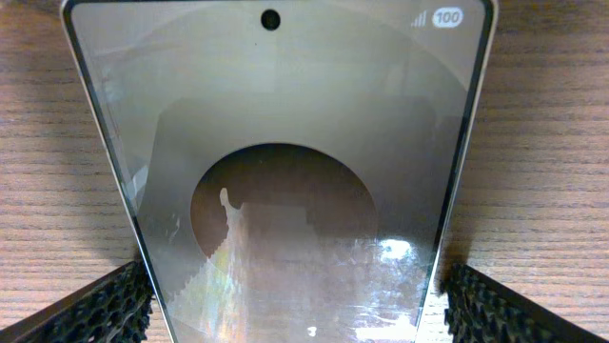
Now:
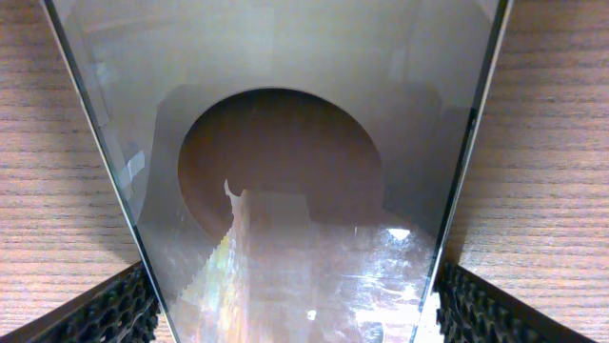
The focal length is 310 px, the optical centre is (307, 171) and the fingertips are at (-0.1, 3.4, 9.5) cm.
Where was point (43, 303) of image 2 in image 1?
[30, 305]
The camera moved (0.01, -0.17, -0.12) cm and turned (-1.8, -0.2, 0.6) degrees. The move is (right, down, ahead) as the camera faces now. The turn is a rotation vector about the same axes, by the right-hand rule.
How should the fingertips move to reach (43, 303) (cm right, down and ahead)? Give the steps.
Same point in image 1: (30, 305)
Lens distortion: small
With the camera's turn undone = (30, 305) rotated by (1.8, 0.2, -0.6) degrees = (37, 296)
Disparity in y = 296 - 303 = -7 px, too small to triangulate
Depth ≈ 10.4 cm
Right of the camera ≈ -9.0 cm
Down from the camera ≈ 4.5 cm
Offset = (right, down, depth) - fingertips = (-9.0, 4.5, 10.4) - (-0.1, 3.4, 9.5) = (-8.9, 1.1, 0.9) cm
Is that point where the fingertips would close? no
